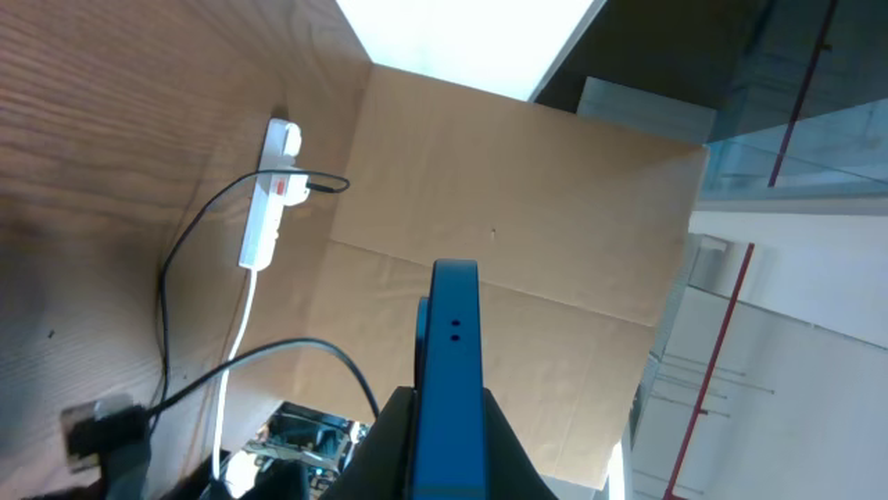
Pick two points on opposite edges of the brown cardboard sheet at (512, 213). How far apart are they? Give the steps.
Real size ≈ 40.5 cm
Edges: (495, 283), (540, 105)
Size in the image = √((540 - 495)² + (283 - 105)²) = 184 px
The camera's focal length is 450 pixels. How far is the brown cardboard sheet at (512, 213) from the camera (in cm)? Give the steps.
Depth = focal length × real size / size in the image = 450 × 40.5 / 184 = 99.0 cm
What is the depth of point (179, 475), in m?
0.607
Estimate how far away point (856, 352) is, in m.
2.552
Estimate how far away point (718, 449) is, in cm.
329.1
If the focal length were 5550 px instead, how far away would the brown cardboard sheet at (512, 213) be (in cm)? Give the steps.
Depth = focal length × real size / size in the image = 5550 × 40.5 / 184 = 1221.6 cm
